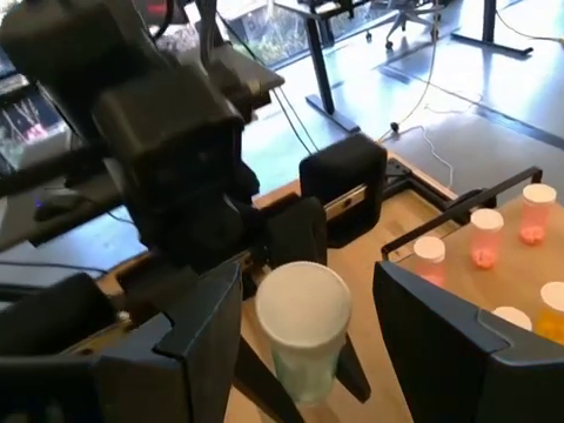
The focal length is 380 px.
So how far away from us is the surface at column 558, row 58 in this picture (meters)?
2.42 m from the camera.

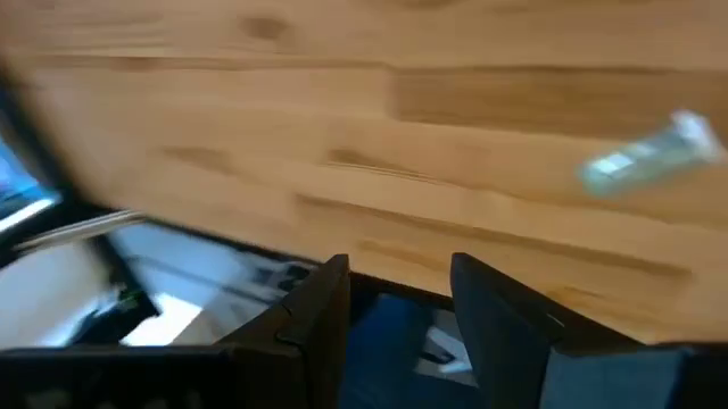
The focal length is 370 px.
So how far away from us is the surface at column 418, row 25 in this picture (meters)?
0.23 m from the camera.

